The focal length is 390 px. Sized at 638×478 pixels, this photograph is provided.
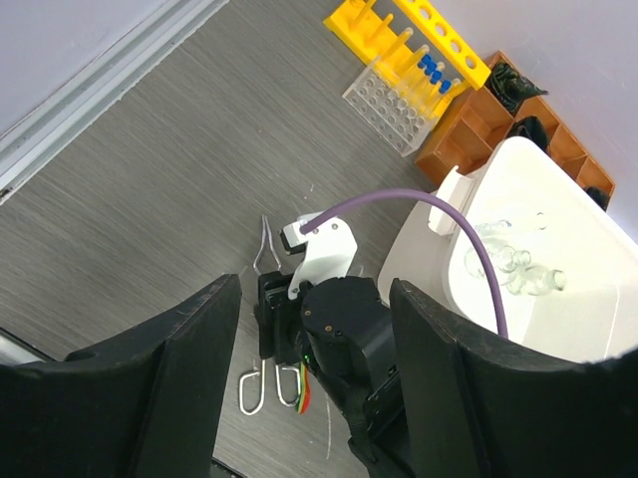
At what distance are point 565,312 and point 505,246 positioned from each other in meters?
0.154

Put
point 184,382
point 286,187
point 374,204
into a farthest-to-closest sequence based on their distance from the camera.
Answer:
1. point 374,204
2. point 286,187
3. point 184,382

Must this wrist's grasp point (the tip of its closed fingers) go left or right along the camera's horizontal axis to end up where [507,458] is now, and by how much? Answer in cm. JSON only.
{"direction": "right", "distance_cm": 3.4}

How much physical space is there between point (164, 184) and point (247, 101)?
0.157 metres

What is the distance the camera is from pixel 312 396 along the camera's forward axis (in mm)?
486

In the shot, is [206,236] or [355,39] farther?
[355,39]

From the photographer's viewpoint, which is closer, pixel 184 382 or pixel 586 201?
pixel 184 382

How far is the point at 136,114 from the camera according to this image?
0.452 m

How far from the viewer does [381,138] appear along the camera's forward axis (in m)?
0.587

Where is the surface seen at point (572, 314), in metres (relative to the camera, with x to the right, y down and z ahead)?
(0.388, 0.113, 0.592)

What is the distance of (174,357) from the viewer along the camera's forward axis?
0.084 meters

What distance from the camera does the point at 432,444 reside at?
0.097 metres

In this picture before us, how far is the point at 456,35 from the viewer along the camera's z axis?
556mm

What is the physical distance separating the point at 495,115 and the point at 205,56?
47.0 centimetres

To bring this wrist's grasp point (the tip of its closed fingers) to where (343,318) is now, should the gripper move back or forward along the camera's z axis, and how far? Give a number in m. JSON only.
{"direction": "forward", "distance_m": 0.105}

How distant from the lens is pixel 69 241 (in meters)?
0.407

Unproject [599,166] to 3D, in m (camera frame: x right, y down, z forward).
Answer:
(0.525, -0.138, 0.722)

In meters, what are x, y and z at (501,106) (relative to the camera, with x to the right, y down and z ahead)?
(0.299, -0.221, 0.635)

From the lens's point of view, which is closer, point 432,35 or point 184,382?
point 184,382

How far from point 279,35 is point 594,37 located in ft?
1.518

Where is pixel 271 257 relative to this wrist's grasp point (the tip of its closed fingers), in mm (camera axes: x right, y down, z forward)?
(-57, 4, 342)

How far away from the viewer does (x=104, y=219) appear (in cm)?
42.3

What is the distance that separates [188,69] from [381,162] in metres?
0.290

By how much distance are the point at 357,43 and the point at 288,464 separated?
0.583 m

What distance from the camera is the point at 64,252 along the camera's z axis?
0.403m

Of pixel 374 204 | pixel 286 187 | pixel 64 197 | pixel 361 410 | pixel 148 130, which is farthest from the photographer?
pixel 374 204

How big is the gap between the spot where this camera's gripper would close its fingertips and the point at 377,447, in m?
0.163
